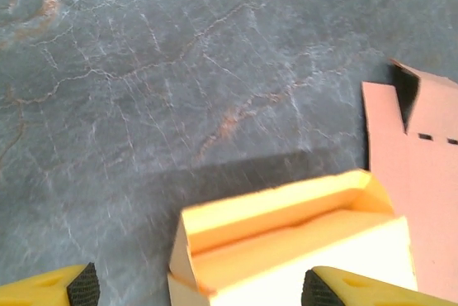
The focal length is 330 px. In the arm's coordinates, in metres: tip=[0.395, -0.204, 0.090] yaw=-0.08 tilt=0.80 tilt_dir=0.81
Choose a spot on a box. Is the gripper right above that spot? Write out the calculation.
Box: at (291, 267)
Spot straight below the gripper: (117, 251)
Gap right in the image ~ 0.069 m
Gap up in the image ~ -0.008 m
Image right, in the arm's axes = (cos(yaw), sin(yaw)) = (cos(-0.08), sin(-0.08)) = (0.997, -0.080)
Image up, in the arm's axes = (-sin(yaw), cos(yaw)) = (0.080, 0.997)
Move = gap right * image right + gap up * image up = 0.069 * (0.997, -0.080) + (-0.008) * (0.080, 0.997) = (0.068, -0.013) m
New position = tip + move = (0.395, -0.204) + (0.068, -0.013) = (0.463, -0.217) m
Length of the move = sqrt(0.068**2 + (-0.013)**2) = 0.069 m
Lined up (within 0.02 m)? 0.069 >= 0.02, so no
